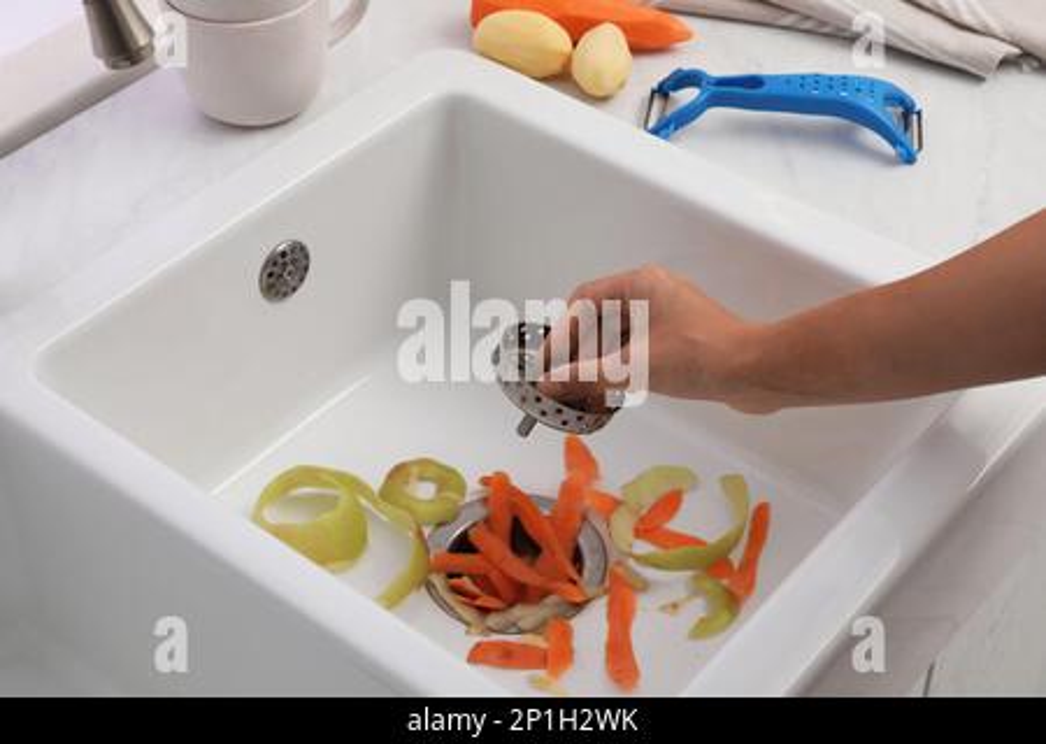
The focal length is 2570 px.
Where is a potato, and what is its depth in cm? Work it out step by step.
Location: (524, 43)
Edges: (477, 29), (568, 54)
Size in pixels = sqrt((568 - 477)^2 + (54 - 29)^2) = 94 px
Real size ≈ 6.4 cm
Depth = focal length * real size / size in pixels = 2570 * 6.4 / 94 = 175.0 cm
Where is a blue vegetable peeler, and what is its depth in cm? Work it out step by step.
Location: (793, 101)
Edges: (652, 94), (921, 112)
Size in pixels = sqrt((921 - 652)^2 + (112 - 94)^2) = 270 px
Real size ≈ 18.3 cm
Depth = focal length * real size / size in pixels = 2570 * 18.3 / 270 = 174.2 cm
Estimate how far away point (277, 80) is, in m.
1.669
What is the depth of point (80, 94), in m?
1.694
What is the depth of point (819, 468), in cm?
167.2
